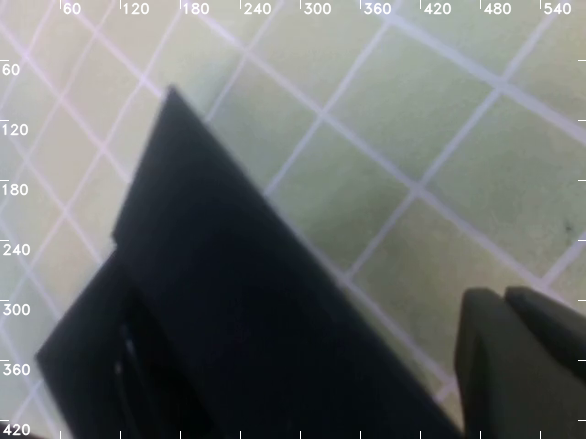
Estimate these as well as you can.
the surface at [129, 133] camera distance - 292 millimetres.
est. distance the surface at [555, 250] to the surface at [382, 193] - 62 millimetres.
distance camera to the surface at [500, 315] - 101 millimetres.
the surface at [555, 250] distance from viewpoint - 171 millimetres.
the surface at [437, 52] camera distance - 200 millimetres.
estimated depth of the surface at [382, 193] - 206 millimetres.
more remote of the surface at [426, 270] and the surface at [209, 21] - The surface at [209, 21].
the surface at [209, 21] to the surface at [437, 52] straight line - 120 millimetres.
